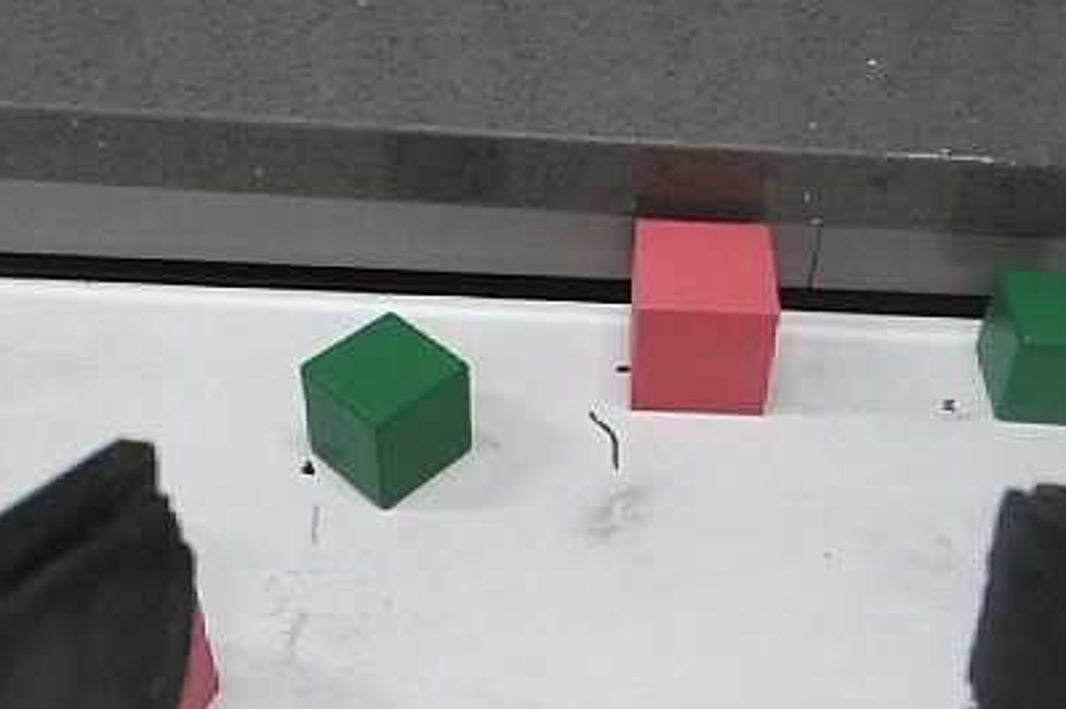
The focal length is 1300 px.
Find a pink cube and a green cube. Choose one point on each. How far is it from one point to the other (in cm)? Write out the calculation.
Pink cube: at (707, 307), depth ≈ 53.4 cm
Green cube: at (382, 393), depth ≈ 50.5 cm
Gap in the image plane ≈ 13.2 cm
Depth gap = 53.4 − 50.5 = 2.9 cm
Distance = √(gap in the image plane² + depth gap²) = √(13.2² + 2.9²) = 13.5 cm
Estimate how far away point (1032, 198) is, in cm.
58.1
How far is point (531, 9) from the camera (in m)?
0.65
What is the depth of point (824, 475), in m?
0.55
